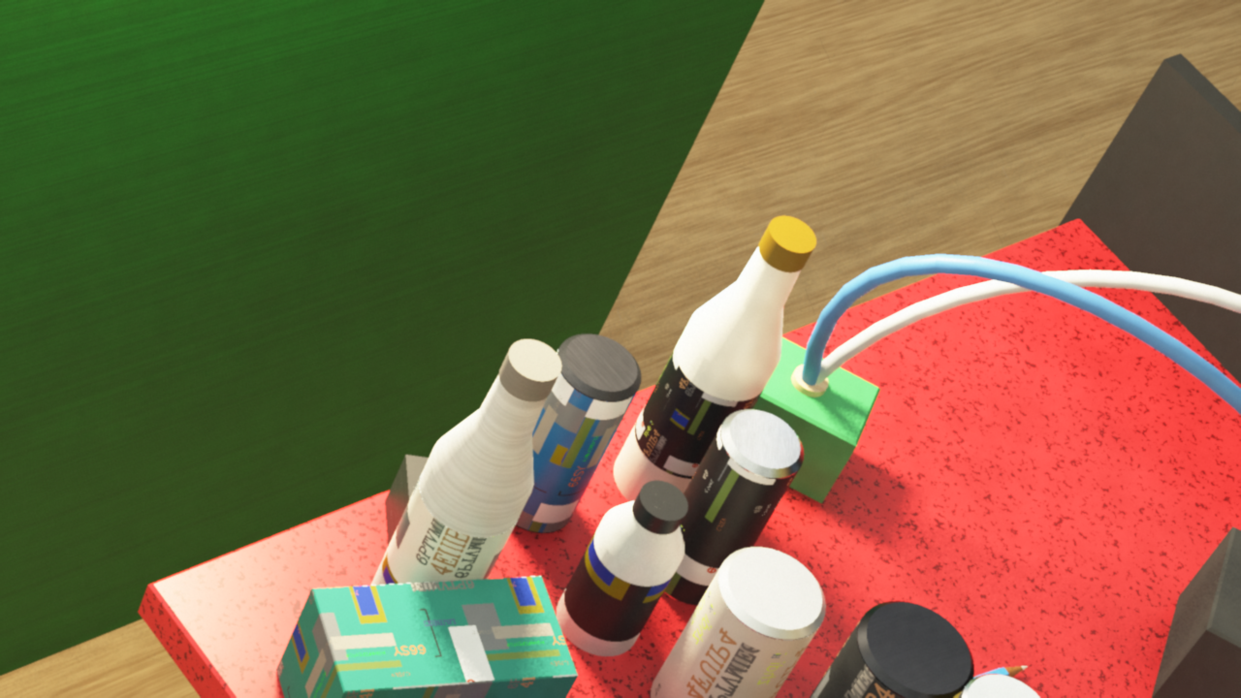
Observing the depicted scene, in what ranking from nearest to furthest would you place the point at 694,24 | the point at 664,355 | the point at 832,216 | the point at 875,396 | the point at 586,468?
the point at 586,468, the point at 875,396, the point at 694,24, the point at 664,355, the point at 832,216

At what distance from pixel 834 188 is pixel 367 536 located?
159.9cm

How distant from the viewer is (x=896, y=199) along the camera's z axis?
3.273 m

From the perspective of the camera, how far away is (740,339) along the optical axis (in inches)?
67.60

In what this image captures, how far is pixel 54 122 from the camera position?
1.886 metres

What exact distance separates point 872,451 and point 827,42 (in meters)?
1.568

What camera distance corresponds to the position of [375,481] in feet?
8.545

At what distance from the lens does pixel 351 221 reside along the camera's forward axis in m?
2.229

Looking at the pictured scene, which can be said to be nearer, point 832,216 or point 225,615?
point 225,615

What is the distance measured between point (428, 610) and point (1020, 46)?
2.122 metres

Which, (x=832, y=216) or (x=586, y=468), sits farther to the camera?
(x=832, y=216)

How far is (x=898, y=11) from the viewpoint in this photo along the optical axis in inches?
138.84

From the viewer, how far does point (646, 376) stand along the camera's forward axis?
2.935m

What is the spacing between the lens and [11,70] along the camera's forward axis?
71.47 inches

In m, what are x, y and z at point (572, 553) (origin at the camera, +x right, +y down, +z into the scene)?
(-0.030, 0.126, 1.774)

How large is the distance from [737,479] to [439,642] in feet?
0.713

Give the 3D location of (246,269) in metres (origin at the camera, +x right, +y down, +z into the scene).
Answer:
(-0.284, -0.061, 2.181)

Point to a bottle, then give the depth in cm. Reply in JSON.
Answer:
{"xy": [624, 571], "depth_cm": 167.2}
